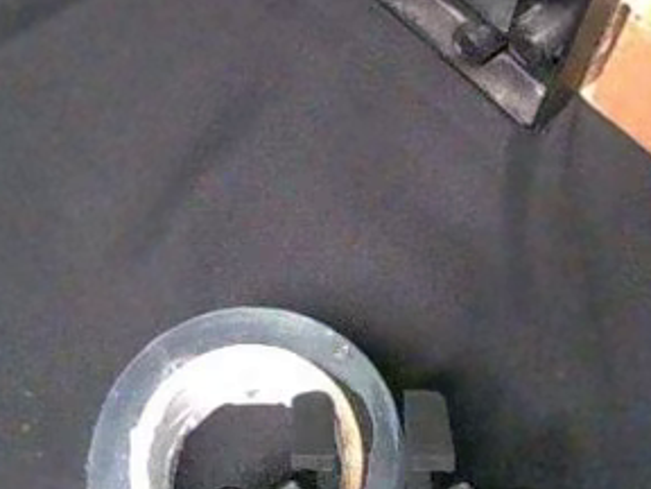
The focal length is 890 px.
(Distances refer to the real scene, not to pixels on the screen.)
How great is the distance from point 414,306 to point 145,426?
2.51 inches

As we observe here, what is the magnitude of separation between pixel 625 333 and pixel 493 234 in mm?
36

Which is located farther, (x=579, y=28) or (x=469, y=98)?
(x=469, y=98)

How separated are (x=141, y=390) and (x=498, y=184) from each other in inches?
3.75

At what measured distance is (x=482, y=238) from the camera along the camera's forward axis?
21.0 centimetres

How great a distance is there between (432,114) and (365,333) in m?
0.060

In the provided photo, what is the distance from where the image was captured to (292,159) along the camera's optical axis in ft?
0.718

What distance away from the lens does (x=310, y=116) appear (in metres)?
0.223

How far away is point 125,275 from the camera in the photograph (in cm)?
20.8

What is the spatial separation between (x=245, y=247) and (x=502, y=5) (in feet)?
0.278

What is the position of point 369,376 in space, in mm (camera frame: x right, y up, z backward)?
(9, -27, -185)

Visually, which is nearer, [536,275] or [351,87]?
[536,275]

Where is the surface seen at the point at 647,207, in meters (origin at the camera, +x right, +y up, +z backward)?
(0.077, 0.009, -0.212)

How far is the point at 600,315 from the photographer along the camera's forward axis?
20.1 cm

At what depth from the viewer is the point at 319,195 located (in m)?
0.215

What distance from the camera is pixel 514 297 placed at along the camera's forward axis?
20.3 cm

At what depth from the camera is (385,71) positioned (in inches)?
8.99

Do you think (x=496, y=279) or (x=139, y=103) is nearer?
(x=496, y=279)

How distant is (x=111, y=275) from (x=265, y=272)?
0.035m

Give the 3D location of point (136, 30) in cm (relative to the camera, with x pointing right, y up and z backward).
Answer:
(-5.1, 5.7, -23.5)

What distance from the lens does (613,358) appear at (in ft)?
0.648
